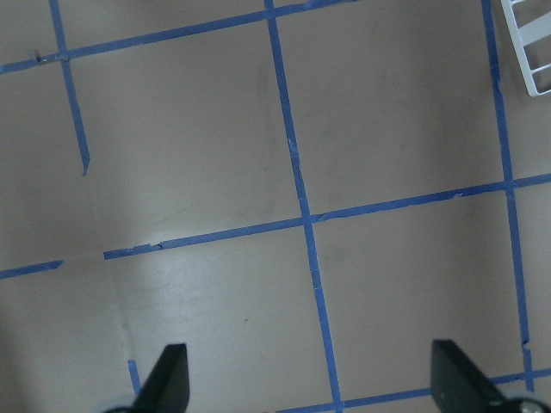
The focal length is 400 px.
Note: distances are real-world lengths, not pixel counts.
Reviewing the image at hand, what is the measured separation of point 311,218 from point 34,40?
38.2 centimetres

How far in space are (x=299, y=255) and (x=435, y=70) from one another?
0.868 ft

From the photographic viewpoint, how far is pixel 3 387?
0.512m

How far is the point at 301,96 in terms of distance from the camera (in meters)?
0.460

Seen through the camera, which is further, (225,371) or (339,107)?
(225,371)

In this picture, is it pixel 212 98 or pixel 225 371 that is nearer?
pixel 212 98

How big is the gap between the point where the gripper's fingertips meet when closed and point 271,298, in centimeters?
33.4

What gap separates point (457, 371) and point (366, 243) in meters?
0.360

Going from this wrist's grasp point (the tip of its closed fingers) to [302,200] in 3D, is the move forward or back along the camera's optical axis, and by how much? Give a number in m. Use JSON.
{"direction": "forward", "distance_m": 0.314}

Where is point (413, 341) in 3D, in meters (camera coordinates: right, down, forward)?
(0.167, 0.165, 0.491)

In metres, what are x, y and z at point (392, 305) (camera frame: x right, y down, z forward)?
(0.139, 0.121, 0.486)

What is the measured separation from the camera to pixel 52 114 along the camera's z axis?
46.9 centimetres

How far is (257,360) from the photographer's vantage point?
49.9cm

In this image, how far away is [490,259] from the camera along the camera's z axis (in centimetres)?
47.7

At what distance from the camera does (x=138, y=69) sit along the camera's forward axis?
1.512ft

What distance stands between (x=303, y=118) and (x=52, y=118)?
0.294 meters

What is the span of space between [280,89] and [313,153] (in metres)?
0.083

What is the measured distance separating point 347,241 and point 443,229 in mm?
114

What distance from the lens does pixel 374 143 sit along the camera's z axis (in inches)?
18.28

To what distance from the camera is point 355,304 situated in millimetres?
487

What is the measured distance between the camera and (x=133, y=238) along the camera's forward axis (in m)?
0.485

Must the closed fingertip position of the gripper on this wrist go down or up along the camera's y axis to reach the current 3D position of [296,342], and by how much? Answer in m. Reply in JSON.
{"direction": "down", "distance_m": 0.110}

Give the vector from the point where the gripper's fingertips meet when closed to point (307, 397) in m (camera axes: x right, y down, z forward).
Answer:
(0.027, 0.183, 0.343)

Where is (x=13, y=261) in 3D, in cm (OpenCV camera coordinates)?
(-32.5, 6.7, 49.2)

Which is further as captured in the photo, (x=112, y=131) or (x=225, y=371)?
(x=225, y=371)
